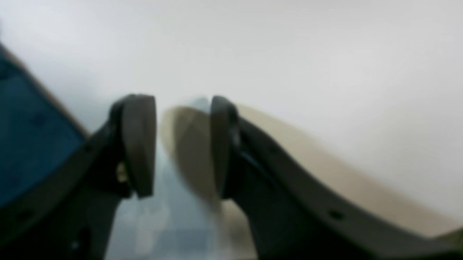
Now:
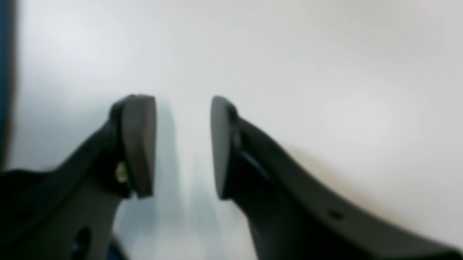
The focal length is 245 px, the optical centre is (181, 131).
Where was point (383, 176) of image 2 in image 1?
[341, 97]
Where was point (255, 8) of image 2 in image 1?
out of view
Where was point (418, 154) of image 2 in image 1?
[385, 58]
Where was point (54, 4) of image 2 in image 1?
out of view
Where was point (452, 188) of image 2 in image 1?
[436, 98]
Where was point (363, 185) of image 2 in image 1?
[316, 113]
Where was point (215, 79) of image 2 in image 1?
[106, 4]
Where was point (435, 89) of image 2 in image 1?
out of view
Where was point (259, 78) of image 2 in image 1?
out of view
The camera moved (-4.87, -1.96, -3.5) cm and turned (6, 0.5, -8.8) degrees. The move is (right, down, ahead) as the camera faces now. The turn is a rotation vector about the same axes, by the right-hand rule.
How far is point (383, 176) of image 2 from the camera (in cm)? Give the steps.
Match in image 1: (341, 97)
Lens distortion: small
With the camera's turn undone = (341, 97) rotated by (-6, -0.5, 8.8) degrees = (339, 147)
Disparity in x = 339 - 383 = -44 px
Pixels from centre = 339 - 181 = 158 px
Depth = (focal length * move right - pixels from centre * move ahead) / disparity = (245 * (-4.87) - 158 * (-3.5)) / (-44) = (-1193.15 - (-553)) / (-44) = -640.15 / (-44) = 14.5 cm
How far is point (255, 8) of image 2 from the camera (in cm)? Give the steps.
Match in image 1: out of view, so can't triangulate
Estimated depth: about 14.6 cm
